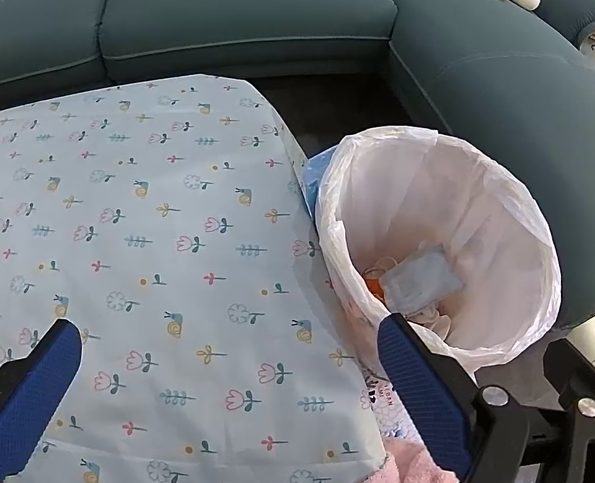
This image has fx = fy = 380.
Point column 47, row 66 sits 622 mm from the camera.
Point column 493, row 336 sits 352 mm from the camera.
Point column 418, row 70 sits 730 mm from the camera.
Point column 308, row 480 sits 227 mm from the camera.
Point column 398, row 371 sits 107 mm from the camera.
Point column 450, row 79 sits 660 mm from the camera.
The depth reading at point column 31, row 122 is 363 mm.
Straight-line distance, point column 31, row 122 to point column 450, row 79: 715 mm.
